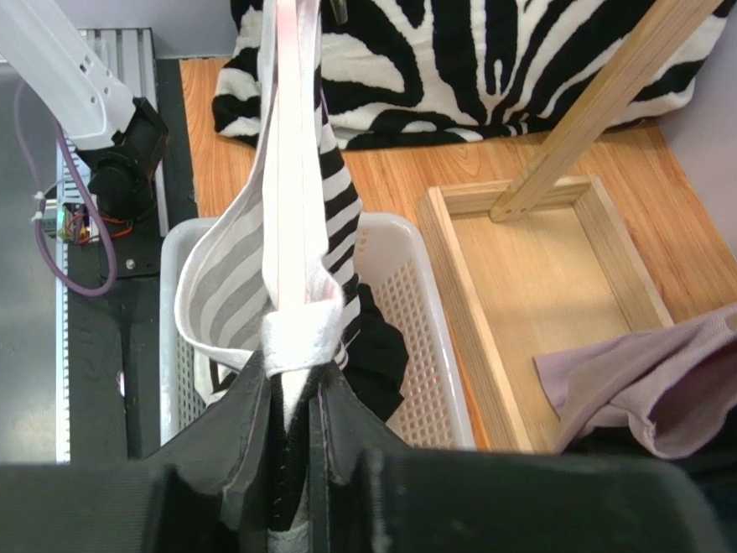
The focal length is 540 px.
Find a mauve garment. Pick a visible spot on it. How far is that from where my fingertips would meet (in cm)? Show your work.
Where the fingertips would meet: at (286, 362), depth ≈ 14.9 cm
Mauve garment: at (659, 383), depth ≈ 32.7 cm
Ahead = object depth − fingertip depth = 32.7 − 14.9 = 17.8 cm
Right of the fingertips ≈ 22.7 cm
Down from the fingertips ≈ 3.4 cm
Straight-line distance = √(ahead² + right² + down²) = √(17.8² + 22.7² + 3.4²) = 29.0 cm
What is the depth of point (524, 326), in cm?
64.4
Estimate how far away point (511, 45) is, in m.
0.653
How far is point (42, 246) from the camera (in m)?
0.617
